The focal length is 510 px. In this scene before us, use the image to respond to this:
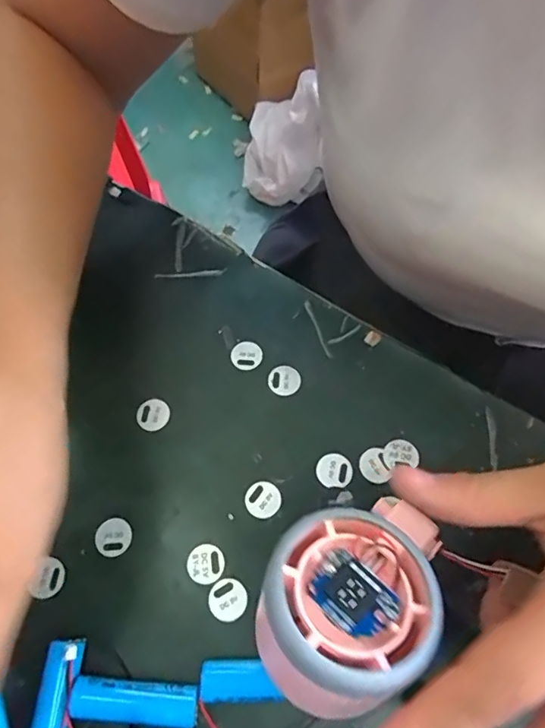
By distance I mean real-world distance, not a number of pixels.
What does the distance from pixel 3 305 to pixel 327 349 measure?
15.4cm

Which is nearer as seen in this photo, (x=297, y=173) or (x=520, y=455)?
(x=520, y=455)

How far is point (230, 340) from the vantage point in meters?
0.278

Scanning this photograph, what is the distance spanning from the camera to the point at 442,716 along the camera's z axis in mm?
149

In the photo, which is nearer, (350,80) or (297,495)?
(350,80)

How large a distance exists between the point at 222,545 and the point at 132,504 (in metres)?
0.047

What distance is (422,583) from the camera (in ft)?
0.581

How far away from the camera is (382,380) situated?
0.874 feet

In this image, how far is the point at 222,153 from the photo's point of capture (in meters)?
1.512

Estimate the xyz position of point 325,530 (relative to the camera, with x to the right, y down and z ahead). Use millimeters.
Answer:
(19, 60, 187)

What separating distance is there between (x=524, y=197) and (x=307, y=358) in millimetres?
124

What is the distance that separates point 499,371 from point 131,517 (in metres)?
0.246

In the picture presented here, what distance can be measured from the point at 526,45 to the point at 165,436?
215 millimetres

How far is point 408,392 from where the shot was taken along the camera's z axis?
262 mm

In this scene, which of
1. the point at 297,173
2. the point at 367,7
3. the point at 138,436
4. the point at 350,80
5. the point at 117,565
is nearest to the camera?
the point at 367,7

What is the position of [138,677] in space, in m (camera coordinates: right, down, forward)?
(-0.055, 0.129, 0.212)

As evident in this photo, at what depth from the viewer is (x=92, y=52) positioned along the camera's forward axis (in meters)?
0.262

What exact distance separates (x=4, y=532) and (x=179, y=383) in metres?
0.124

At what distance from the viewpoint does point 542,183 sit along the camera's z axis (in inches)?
7.41

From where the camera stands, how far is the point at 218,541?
0.235 meters

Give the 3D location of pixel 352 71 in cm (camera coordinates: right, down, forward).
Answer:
(3.3, -11.9, 20.7)

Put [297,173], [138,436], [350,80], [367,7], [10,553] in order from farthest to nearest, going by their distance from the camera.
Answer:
[297,173], [138,436], [350,80], [367,7], [10,553]

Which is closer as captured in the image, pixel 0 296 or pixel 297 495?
pixel 0 296
